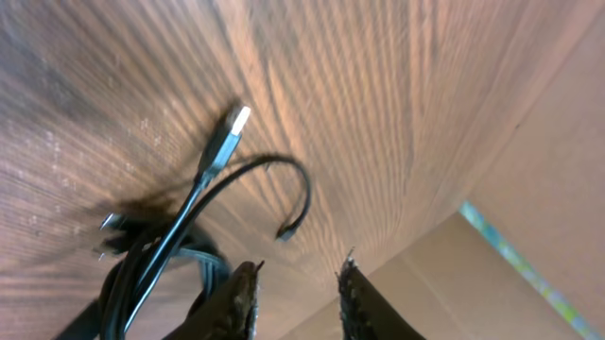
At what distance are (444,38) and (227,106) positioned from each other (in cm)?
16.2

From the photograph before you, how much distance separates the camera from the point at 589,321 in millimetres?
688

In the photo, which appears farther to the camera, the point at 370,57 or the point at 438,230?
the point at 438,230

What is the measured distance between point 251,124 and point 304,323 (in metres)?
0.825

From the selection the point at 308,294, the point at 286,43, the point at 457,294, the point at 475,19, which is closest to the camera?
the point at 286,43

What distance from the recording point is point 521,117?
1.644 ft

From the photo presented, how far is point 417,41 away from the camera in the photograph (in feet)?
0.659

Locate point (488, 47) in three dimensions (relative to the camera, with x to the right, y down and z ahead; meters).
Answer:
(0.158, -0.105, 0.260)

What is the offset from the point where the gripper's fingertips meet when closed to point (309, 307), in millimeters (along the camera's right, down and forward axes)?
(15, 296, 641)

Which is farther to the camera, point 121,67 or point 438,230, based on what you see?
point 438,230

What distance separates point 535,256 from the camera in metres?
0.722

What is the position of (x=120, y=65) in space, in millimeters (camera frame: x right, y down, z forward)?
(-69, -39, 114)

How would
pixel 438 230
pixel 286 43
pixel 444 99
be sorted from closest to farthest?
pixel 286 43, pixel 444 99, pixel 438 230

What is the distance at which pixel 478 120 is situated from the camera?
15.26 inches

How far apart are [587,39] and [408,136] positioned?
0.910 feet

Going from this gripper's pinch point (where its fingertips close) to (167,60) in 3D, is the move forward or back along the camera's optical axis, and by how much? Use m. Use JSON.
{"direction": "forward", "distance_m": 0.027}

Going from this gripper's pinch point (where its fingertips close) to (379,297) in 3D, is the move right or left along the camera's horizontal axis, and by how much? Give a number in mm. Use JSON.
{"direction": "right", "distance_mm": 18}

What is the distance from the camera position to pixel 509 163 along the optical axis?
24.11 inches

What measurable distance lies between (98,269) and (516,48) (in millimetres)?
395

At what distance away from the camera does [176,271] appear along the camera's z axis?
254 mm

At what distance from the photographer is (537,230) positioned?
66.0cm

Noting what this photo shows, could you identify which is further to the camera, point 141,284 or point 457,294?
point 457,294

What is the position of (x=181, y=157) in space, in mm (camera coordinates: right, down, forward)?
(-66, -7, 164)

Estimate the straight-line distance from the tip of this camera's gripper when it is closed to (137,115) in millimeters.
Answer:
99

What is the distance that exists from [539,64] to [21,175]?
47.9cm

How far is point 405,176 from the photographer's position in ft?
1.292

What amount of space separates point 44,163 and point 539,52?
0.440 m
